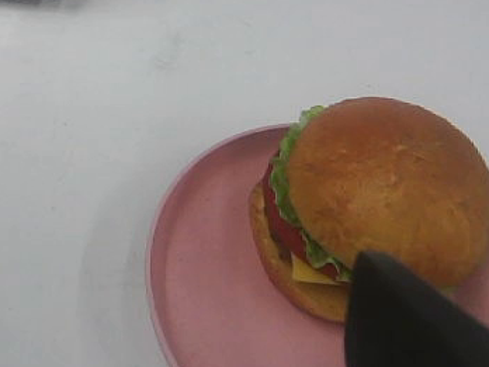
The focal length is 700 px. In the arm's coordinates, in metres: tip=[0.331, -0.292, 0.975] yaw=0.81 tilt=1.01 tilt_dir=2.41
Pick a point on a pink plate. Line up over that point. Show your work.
Pink plate: at (224, 352)
Where the gripper would land: below the picture
Error right in the picture ~ 0.026 m
Error up in the picture ~ 0.069 m
Picture right, in the arm's axes = (cos(yaw), sin(yaw)) = (cos(0.81), sin(0.81)) = (0.689, 0.724)
Picture up, in the arm's axes = (-sin(yaw), cos(yaw)) = (-0.724, 0.689)
Move = error right * picture right + error up * picture up = 0.026 * (0.689, 0.724) + 0.069 * (-0.724, 0.689) = (-0.032, 0.066) m
Goal = tip + move = (0.331, -0.292) + (-0.032, 0.066) = (0.299, -0.226) m
Distance to move = sqrt((-0.032)**2 + 0.066**2) = 0.073 m
Already lined up (within 0.02 m)? 0.073 >= 0.02, so no
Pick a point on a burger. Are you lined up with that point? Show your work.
Burger: at (385, 190)
Where the gripper would land: below the picture
Error right in the picture ~ 0.098 m
Error up in the picture ~ 0.112 m
Picture right, in the arm's axes = (cos(yaw), sin(yaw)) = (cos(0.81), sin(0.81)) = (0.689, 0.724)
Picture up, in the arm's axes = (-sin(yaw), cos(yaw)) = (-0.724, 0.689)
Move = error right * picture right + error up * picture up = 0.098 * (0.689, 0.724) + 0.112 * (-0.724, 0.689) = (-0.014, 0.148) m
Goal = tip + move = (0.331, -0.292) + (-0.014, 0.148) = (0.317, -0.144) m
Distance to move = sqrt((-0.014)**2 + 0.148**2) = 0.149 m
Lined up (within 0.02 m)? 0.149 >= 0.02, so no
